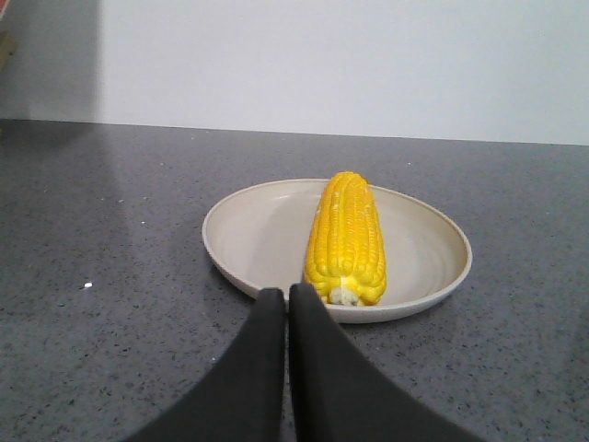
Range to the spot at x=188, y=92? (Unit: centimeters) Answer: Roughly 63.3 centimeters.
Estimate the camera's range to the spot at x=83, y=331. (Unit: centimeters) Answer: I'd estimate 25.9 centimeters.
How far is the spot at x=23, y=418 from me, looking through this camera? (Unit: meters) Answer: The spot at x=23, y=418 sits about 0.204 meters away.
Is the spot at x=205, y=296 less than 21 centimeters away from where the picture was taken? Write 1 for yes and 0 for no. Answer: 0
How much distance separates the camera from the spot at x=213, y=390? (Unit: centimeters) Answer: 7.1 centimeters or so.
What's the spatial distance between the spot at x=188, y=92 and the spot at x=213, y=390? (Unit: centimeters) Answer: That's roughly 60.4 centimeters.
